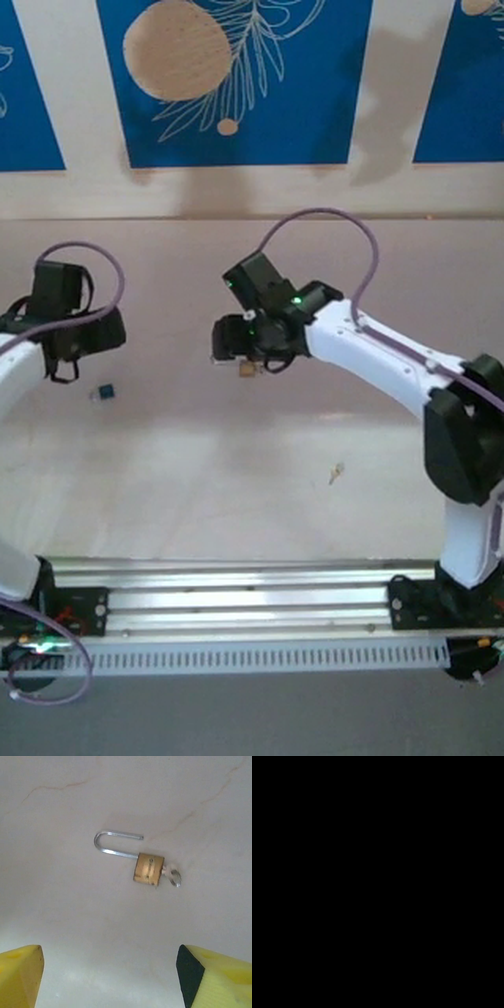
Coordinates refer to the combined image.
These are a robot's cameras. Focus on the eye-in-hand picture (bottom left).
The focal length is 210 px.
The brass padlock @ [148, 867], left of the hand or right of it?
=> Right.
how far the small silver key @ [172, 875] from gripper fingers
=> Approximately 6 in.
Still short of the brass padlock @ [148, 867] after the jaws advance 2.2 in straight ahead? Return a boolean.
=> True
